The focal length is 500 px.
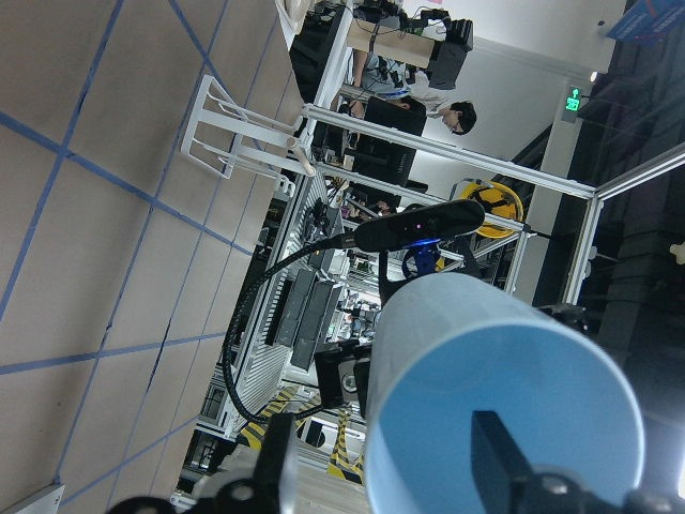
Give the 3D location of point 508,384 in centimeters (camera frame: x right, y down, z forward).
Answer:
(6.5, 5.1, 19.8)

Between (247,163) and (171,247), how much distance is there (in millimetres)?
199

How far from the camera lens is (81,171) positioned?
1.829 ft

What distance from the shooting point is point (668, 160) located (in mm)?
1131

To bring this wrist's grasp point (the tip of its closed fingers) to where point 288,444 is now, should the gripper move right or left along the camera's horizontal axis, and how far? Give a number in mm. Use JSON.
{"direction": "left", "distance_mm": 27}

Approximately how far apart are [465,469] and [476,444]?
46 millimetres

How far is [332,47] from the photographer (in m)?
2.245

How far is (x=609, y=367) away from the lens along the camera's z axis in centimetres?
15.6

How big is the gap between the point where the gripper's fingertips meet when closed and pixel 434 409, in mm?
47

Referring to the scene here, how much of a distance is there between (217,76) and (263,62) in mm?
230

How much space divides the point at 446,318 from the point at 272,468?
6.5 cm

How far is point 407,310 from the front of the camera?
0.174 metres

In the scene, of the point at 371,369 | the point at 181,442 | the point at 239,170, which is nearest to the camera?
the point at 371,369

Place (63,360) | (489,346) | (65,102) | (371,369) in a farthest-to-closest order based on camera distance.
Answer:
(63,360) > (65,102) > (489,346) > (371,369)

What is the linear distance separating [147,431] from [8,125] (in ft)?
2.534

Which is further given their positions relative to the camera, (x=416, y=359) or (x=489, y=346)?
(x=489, y=346)

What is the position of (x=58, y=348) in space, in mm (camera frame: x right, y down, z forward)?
(-363, 116, 620)

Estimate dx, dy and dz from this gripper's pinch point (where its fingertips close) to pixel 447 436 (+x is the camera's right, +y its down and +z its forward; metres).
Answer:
(0.027, 0.011, 0.030)

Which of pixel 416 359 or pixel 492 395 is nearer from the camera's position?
pixel 416 359

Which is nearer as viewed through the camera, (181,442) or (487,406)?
(487,406)

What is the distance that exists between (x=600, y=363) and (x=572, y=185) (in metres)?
1.402

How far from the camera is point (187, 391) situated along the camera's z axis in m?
1.228

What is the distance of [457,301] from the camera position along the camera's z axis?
16.2 cm

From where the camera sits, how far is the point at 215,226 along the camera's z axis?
1.060 m

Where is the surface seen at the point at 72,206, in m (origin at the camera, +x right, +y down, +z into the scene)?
(-0.311, -0.057, 0.559)

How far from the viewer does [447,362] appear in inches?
8.08

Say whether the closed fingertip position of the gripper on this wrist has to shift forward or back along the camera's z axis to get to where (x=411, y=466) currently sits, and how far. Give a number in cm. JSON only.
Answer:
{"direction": "back", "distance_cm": 3.8}
